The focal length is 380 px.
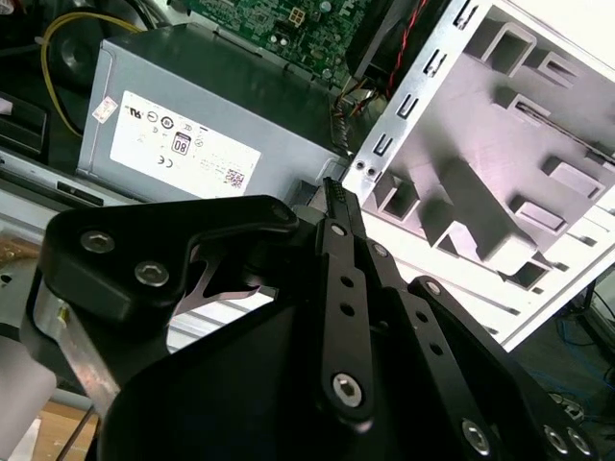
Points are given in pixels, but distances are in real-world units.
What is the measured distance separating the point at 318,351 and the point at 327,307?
0.01 meters

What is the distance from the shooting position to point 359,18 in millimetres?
297

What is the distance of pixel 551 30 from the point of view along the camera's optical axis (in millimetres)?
309

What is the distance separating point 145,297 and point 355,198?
0.337 feet

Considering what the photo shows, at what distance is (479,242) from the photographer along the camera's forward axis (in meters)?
0.28

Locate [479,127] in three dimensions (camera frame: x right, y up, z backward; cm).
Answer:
(16.0, 9.3, -34.9)

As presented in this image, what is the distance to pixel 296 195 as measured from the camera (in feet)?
0.71

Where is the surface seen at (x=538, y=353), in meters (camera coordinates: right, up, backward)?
(1.009, -0.547, -1.636)

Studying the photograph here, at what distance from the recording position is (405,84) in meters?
0.18

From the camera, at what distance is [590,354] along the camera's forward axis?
163.7cm

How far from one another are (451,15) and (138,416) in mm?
180

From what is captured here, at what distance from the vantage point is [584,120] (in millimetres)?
341

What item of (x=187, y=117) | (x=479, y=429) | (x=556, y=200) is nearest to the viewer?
(x=479, y=429)

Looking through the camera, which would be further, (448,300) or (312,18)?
(312,18)

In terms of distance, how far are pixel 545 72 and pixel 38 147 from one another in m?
0.36

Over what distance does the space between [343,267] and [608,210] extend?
431 millimetres

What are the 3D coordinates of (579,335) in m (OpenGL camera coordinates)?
(1.142, -0.449, -1.570)

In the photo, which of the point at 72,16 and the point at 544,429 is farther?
the point at 72,16

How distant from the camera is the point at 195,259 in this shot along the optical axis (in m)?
0.09

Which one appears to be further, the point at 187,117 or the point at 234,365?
the point at 187,117

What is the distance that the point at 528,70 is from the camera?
0.32 meters

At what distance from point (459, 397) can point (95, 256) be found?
0.07 metres

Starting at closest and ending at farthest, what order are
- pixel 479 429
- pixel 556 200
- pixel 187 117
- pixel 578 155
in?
pixel 479 429, pixel 187 117, pixel 578 155, pixel 556 200
